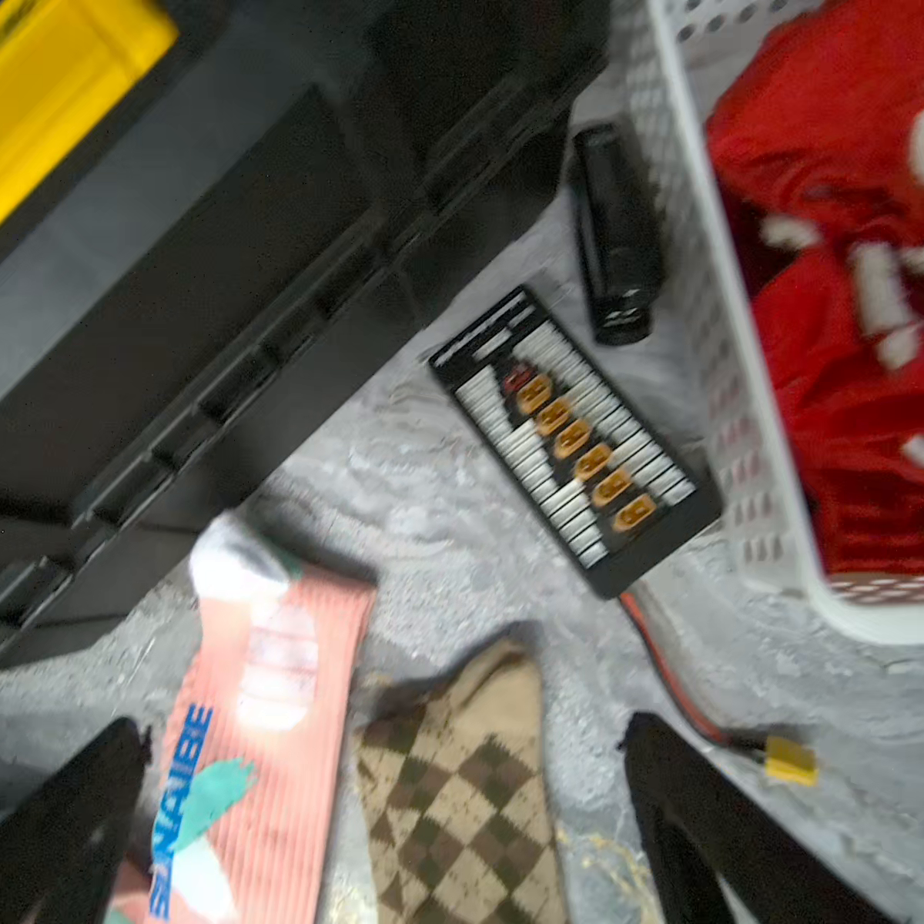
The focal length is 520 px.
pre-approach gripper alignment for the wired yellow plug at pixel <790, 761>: Right by 16.2 cm; down by 11.1 cm.
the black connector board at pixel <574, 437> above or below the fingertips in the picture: Above.
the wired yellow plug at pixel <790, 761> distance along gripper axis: 7.5 cm.
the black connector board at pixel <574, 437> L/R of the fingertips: Right.
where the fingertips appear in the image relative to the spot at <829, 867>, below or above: Above.
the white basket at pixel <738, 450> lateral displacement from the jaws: Right by 13.9 cm.
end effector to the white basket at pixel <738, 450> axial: 12.6 cm.
